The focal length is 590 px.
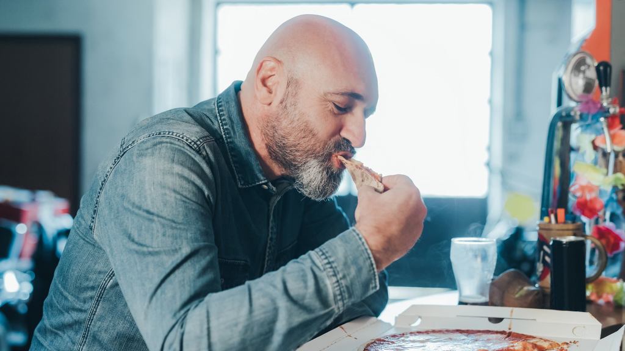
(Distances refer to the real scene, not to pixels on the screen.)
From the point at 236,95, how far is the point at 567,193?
0.78 m

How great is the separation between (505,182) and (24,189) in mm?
3871

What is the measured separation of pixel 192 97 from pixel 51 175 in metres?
1.36

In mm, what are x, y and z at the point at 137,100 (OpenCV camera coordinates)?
(-1308, -557, 4363)

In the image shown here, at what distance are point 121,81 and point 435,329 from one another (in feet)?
12.7

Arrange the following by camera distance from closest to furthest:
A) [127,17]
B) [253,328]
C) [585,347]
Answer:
[253,328]
[585,347]
[127,17]

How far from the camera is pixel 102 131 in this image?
4426mm

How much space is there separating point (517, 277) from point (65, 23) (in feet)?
13.9

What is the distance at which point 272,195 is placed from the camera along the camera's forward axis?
1.17 meters

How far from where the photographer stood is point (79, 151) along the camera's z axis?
4441 mm

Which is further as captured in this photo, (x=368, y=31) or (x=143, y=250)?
(x=368, y=31)

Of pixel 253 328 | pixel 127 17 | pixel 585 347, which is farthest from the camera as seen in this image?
pixel 127 17

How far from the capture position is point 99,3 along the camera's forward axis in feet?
14.6

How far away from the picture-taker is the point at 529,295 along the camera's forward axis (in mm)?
1152

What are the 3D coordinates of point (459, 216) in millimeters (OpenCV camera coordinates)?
(1251, 344, 4965)

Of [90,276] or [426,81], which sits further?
[426,81]

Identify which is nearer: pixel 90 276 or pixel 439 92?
pixel 90 276

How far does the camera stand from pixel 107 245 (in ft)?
2.78

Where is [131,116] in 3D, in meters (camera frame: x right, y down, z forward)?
(-1.36, -0.44, 4.39)

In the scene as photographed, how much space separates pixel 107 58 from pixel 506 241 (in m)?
3.74

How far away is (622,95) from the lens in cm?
167

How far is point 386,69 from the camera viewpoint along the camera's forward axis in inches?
197

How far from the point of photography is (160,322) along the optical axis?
2.39 feet
